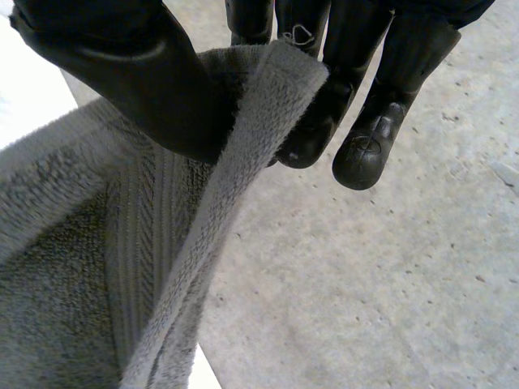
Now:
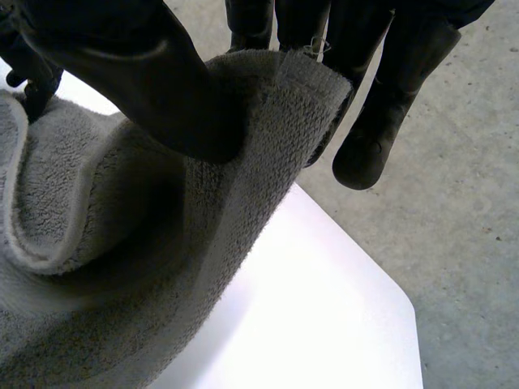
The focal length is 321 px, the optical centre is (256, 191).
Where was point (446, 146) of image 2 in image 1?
[396, 371]
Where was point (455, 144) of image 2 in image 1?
[407, 372]
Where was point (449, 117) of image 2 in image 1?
[404, 335]
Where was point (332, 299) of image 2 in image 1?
out of view
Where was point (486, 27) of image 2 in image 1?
[452, 245]
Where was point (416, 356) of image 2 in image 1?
out of view
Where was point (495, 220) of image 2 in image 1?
out of view
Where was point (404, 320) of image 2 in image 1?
out of view
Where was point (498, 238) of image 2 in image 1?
out of view
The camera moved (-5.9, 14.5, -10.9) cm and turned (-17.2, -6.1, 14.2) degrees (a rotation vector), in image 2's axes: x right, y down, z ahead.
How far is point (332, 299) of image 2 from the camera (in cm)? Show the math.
In image 1: out of view, so can't triangulate
Depth: about 48.1 cm
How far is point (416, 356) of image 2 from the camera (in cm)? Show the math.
In image 1: out of view, so can't triangulate
Depth: about 52.6 cm
